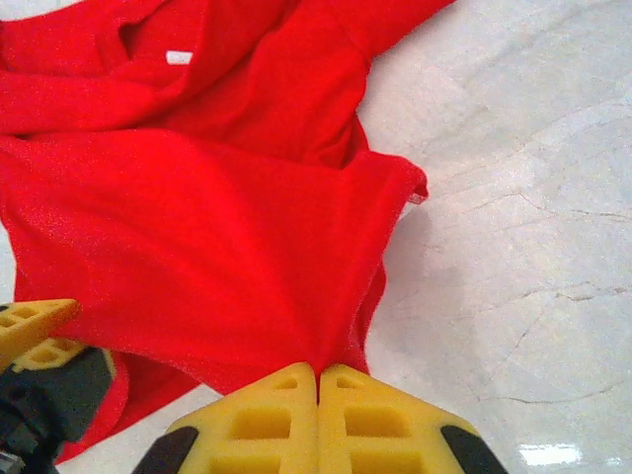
What's the depth of point 518,56 in this frame in cm? Number only.
26.8

Is the camera more than 40 centimeters away from point 609,59? Return a boolean.
False

Estimate the distance between the camera and point 469,292. (Unit: cm) Number only.
26.2

